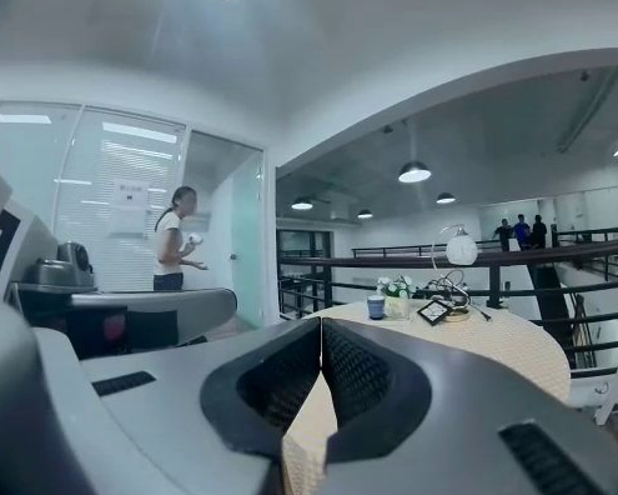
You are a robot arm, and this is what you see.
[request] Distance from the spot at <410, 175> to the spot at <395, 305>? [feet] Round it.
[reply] roughly 8 feet
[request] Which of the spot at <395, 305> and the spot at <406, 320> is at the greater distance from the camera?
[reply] the spot at <395, 305>
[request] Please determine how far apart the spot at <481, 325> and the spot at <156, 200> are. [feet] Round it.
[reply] roughly 8 feet
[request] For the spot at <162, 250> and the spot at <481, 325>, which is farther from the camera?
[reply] the spot at <162, 250>
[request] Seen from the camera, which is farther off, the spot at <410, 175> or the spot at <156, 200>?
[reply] the spot at <410, 175>
